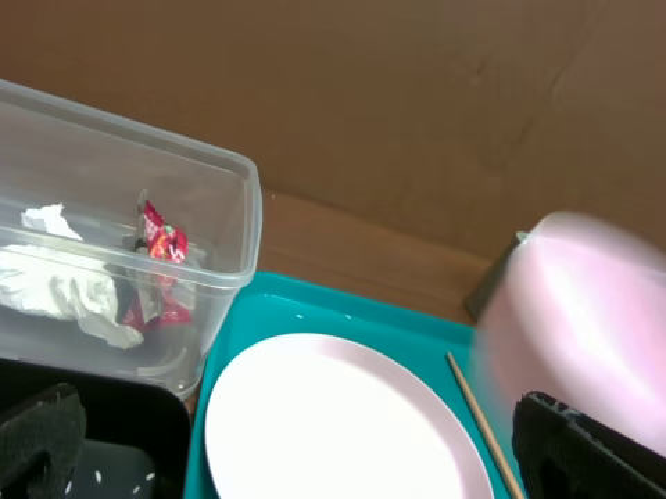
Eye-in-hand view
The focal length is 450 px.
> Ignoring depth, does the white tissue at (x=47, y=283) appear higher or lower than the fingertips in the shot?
The white tissue at (x=47, y=283) is higher in the shot.
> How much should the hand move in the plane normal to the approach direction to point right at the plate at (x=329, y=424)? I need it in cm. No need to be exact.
To line the gripper up with the plate at (x=329, y=424) in its own frame, it should move 2 centimetres to the right and 16 centimetres down.
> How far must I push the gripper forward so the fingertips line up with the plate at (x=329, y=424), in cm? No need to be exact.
Roughly 15 centimetres.
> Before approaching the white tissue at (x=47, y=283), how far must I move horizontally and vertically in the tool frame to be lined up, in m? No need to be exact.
The gripper should go 0.16 metres to the left and 0.07 metres down.
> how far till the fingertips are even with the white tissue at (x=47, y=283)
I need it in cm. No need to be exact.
Close to 17 centimetres.
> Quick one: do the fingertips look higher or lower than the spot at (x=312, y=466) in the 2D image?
The fingertips are higher in the 2D image.
